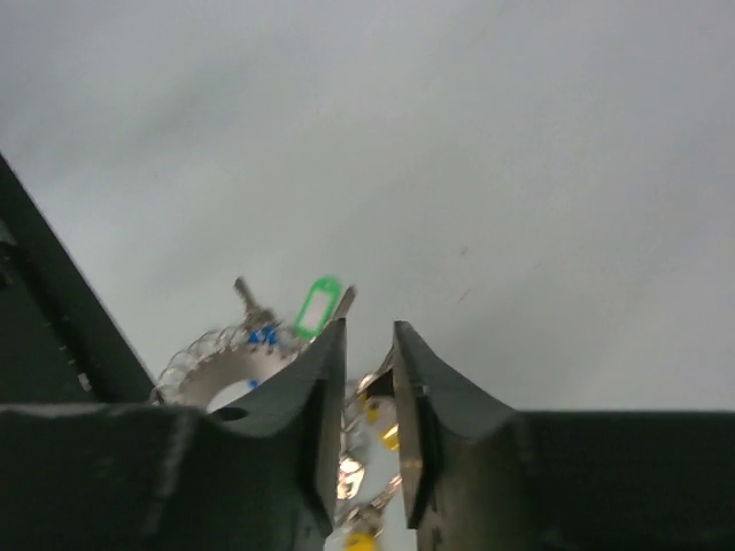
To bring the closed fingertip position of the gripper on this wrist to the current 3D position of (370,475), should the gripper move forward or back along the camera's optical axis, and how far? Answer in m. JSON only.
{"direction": "forward", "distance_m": 0.170}

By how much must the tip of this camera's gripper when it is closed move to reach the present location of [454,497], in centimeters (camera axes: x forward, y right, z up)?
(-10.1, 1.0, -0.7)

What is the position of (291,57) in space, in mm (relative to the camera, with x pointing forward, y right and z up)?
(393, -72, 194)

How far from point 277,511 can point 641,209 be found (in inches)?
14.68

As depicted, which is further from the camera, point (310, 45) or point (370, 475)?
point (310, 45)

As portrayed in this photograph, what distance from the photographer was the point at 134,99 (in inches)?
15.56

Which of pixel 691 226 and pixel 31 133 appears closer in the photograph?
pixel 691 226

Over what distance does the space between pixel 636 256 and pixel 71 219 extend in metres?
0.46

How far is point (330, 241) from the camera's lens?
1.170ft

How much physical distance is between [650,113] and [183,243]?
39.4 cm

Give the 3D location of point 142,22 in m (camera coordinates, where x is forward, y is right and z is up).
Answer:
(0.411, -0.213, 0.237)

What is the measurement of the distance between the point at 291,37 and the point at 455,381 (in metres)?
0.39

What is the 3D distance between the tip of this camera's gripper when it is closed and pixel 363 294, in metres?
0.20

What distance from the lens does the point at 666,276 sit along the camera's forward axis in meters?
0.33

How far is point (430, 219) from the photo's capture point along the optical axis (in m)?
0.35

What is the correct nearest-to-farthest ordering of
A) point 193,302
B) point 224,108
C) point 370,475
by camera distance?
point 370,475 → point 193,302 → point 224,108

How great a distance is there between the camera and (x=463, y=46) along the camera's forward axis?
15.10 inches

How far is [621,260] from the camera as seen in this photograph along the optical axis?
33.9 cm

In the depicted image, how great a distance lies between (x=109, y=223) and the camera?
37.4 centimetres

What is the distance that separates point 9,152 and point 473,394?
1.575 feet

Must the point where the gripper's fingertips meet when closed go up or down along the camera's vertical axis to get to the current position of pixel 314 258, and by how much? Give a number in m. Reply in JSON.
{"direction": "up", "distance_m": 0.032}

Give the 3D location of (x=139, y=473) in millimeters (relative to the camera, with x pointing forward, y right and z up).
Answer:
(32, -17, -14)

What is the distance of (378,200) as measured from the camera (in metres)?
0.36

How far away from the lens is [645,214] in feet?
1.13

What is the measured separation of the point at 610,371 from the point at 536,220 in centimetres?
12.3

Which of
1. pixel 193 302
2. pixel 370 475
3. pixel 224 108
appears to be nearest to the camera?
pixel 370 475
